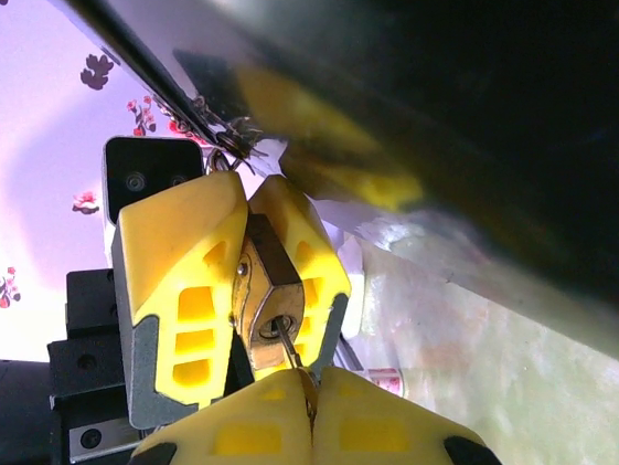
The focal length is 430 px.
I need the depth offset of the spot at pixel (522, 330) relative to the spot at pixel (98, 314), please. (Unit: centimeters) 7.4 centimetres.
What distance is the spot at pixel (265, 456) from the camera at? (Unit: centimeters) 6.2 centimetres.
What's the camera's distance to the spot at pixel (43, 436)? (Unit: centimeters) 18.1 centimetres.
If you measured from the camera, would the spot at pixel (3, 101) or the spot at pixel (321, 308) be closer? The spot at pixel (321, 308).
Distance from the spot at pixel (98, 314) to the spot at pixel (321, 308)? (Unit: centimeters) 8.1 centimetres.
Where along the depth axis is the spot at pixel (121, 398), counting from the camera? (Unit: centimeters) 14.2 centimetres.
